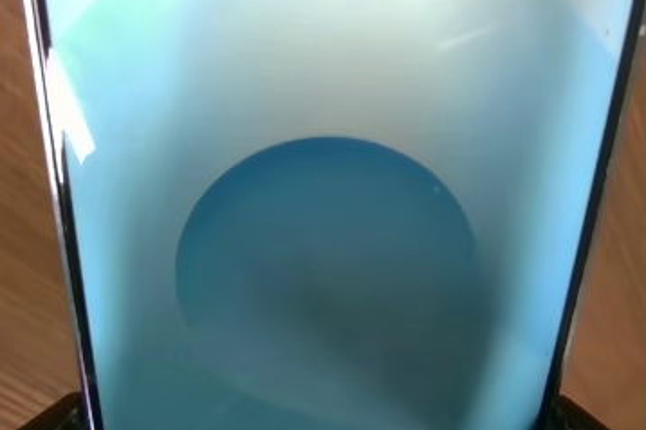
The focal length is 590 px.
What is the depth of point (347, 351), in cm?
8.2
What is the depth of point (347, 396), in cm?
8.4
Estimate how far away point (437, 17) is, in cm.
6.7
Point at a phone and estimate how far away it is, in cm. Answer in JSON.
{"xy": [336, 67], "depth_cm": 6.9}
